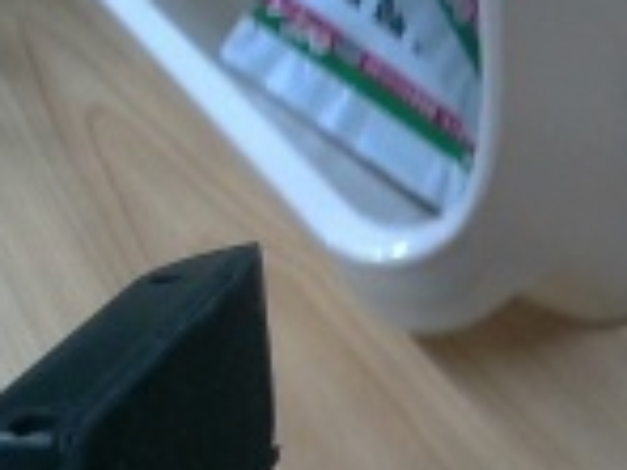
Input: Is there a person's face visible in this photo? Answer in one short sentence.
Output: No, there is no face visible in this photo.
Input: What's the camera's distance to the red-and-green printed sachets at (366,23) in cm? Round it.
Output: Approximately 16 centimetres.
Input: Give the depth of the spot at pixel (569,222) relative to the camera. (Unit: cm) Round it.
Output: Approximately 13 centimetres.
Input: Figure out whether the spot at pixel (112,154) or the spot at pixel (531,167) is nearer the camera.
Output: The spot at pixel (531,167).
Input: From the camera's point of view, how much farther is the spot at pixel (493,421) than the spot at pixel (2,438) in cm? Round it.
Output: Approximately 10 centimetres.
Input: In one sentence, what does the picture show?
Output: A blurry close-up of a white container with rounded corners holding printed packets on a wood-grain surface, with a dark gripper finger at the lower left.
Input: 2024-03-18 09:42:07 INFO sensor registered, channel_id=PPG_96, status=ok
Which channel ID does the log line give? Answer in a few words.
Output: PPG_96
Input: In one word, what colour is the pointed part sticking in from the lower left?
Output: Black
